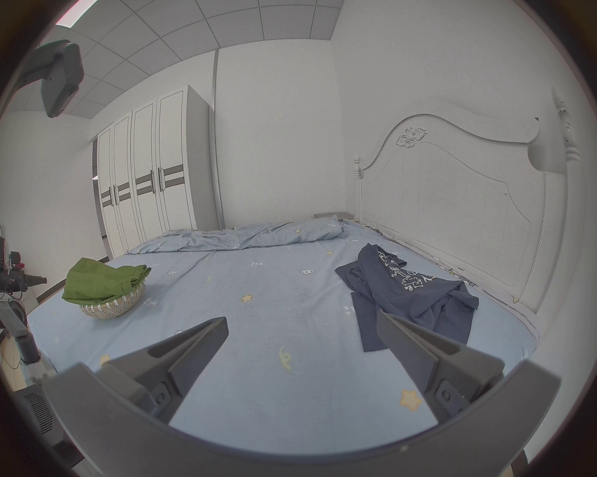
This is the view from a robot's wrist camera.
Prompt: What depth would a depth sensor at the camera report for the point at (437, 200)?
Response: 0.53 m.

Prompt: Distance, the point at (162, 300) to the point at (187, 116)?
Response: 1.66 m.

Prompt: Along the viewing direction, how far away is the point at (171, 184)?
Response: 1.28 m.

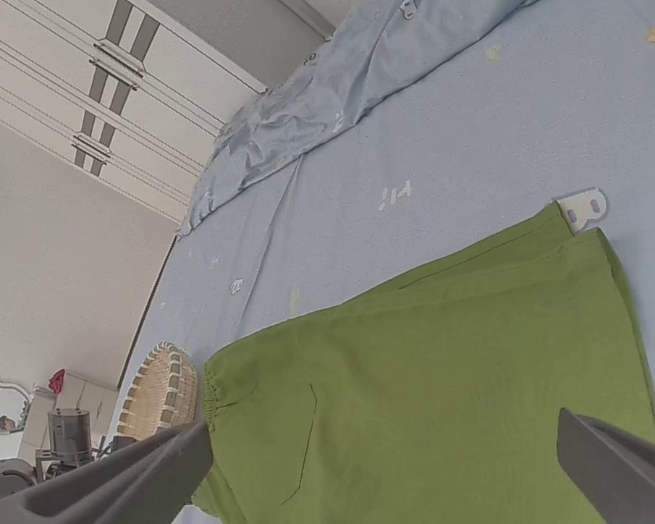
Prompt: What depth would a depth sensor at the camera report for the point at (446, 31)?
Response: 0.48 m.

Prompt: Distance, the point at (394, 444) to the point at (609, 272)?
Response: 0.20 m.

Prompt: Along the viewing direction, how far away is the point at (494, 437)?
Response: 0.22 m.

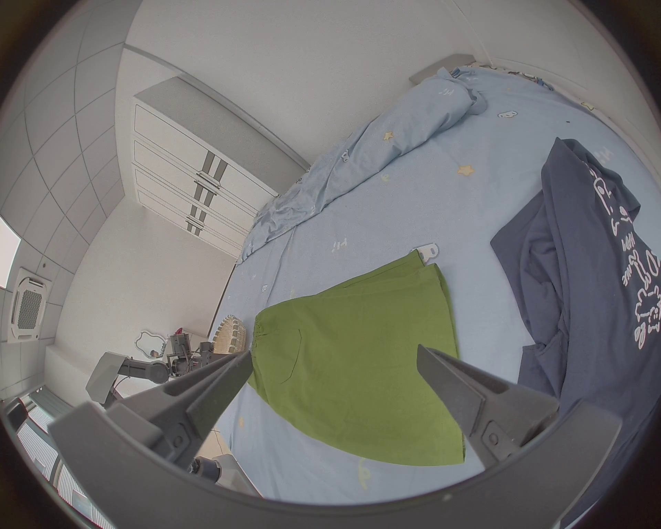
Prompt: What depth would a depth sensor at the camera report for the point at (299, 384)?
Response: 0.30 m.

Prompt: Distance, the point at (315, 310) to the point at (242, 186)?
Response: 1.38 m.

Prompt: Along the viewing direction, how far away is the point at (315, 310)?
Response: 0.38 m.

